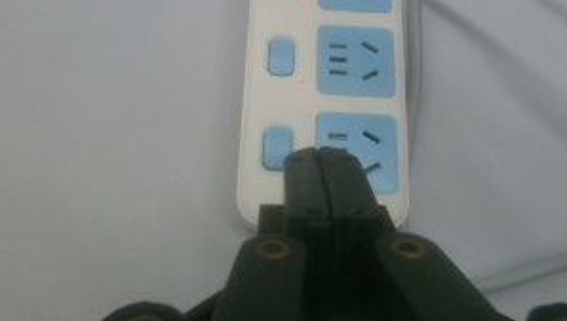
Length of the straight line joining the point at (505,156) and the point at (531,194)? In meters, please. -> 0.022 m
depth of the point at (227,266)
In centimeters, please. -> 18.7 cm
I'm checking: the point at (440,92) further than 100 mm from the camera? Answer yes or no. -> yes
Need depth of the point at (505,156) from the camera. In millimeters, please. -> 205 mm
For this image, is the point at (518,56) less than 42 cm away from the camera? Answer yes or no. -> yes
